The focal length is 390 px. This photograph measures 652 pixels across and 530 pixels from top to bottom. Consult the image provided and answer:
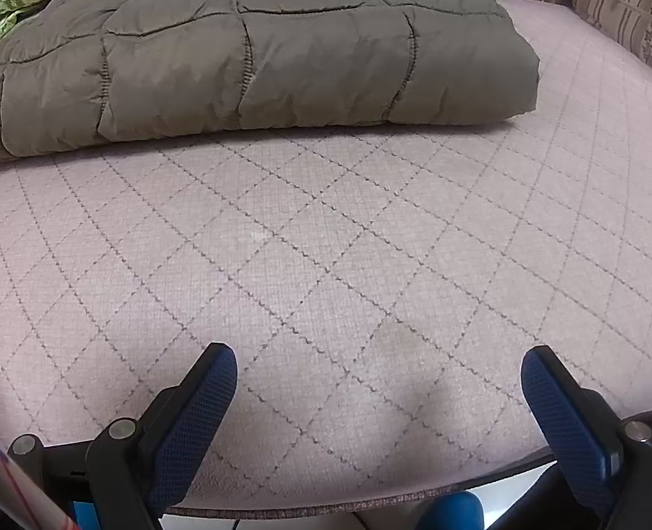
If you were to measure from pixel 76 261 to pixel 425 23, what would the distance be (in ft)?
0.817

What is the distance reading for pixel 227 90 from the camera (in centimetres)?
21.2

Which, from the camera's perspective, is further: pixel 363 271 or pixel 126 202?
pixel 126 202

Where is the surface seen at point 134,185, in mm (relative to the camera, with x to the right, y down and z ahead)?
(-124, -48, 228)

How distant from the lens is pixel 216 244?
0.199 meters

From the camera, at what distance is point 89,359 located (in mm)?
163

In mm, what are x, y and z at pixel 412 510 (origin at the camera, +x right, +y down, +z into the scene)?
(106, 343, 459)

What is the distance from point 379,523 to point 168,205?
48.2 cm

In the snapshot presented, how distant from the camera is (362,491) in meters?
0.149

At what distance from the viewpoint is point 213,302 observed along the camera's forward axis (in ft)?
0.591

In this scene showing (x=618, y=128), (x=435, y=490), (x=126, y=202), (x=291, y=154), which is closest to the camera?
(x=435, y=490)

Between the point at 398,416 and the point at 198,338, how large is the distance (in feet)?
0.307

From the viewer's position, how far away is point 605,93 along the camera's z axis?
324 mm

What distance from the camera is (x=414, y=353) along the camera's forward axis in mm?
168

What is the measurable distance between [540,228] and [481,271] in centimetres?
5.5

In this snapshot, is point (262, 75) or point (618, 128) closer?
point (262, 75)

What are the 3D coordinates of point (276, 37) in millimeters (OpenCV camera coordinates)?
(-33, -130, 199)

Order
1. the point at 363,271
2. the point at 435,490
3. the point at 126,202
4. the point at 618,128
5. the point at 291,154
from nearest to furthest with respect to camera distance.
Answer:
1. the point at 435,490
2. the point at 363,271
3. the point at 126,202
4. the point at 291,154
5. the point at 618,128

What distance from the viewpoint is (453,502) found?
0.421 meters

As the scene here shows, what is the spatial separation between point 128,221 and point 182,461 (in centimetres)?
16.8

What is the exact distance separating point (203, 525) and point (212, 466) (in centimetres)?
43.3

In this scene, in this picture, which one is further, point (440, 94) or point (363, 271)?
point (440, 94)

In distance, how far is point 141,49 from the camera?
197mm
